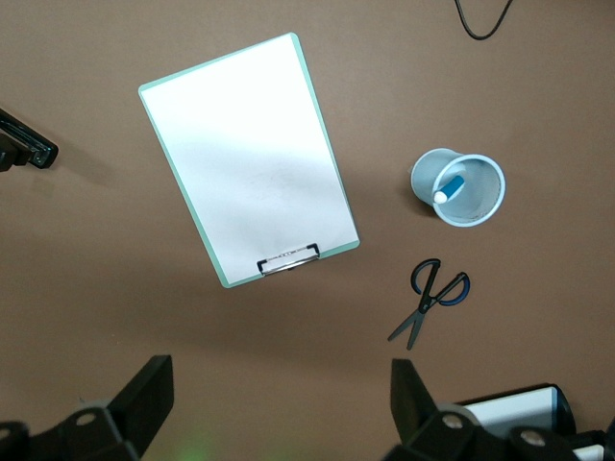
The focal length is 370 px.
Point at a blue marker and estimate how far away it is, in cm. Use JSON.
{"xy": [445, 192], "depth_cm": 45.5}
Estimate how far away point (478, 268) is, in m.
0.584
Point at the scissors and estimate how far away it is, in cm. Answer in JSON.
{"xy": [428, 302], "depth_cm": 59.4}
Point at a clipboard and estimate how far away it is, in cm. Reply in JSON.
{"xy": [237, 122], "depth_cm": 50.7}
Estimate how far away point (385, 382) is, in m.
0.640
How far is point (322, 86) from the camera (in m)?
0.500
